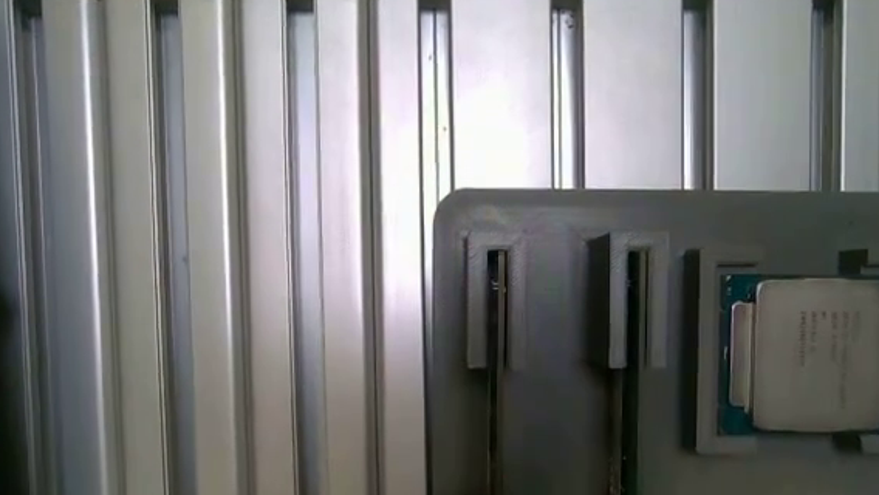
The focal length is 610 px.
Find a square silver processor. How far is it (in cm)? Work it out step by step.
Pixel: (817, 342)
Edge pixels: (814, 432), (818, 279)
Size in pixels = sqrt((818 - 814)^2 + (432 - 279)^2) = 153 px
Real size: about 4.3 cm
Distance = focal length * real size / size in pixels = 610 * 4.3 / 153 = 17.1 cm
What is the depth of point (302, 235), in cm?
18.5
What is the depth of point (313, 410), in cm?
18.8
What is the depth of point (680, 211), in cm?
17.8
